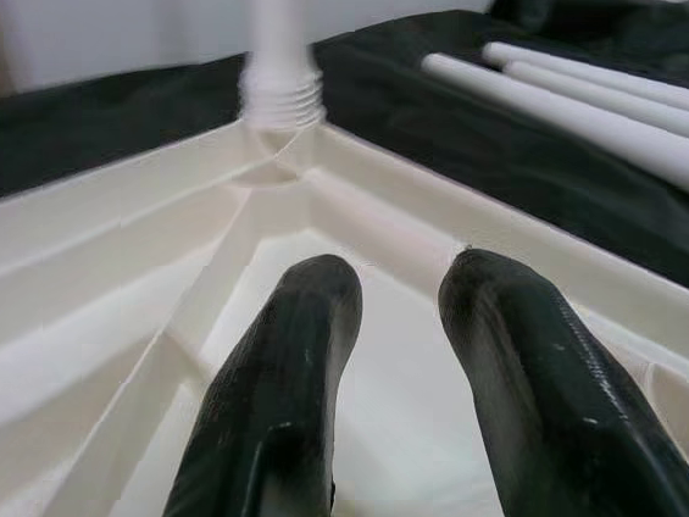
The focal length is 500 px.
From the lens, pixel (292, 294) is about 7.7 cm away.
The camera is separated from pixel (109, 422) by 16.4 cm.
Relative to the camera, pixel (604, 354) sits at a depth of 6.3 cm.
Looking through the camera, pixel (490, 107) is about 40.5 cm away.
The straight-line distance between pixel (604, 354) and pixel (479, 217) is 19.8 cm.
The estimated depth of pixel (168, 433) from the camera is 16.3 cm.
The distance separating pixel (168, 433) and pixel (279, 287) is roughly 10.6 cm.
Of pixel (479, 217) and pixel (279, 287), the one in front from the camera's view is pixel (279, 287).
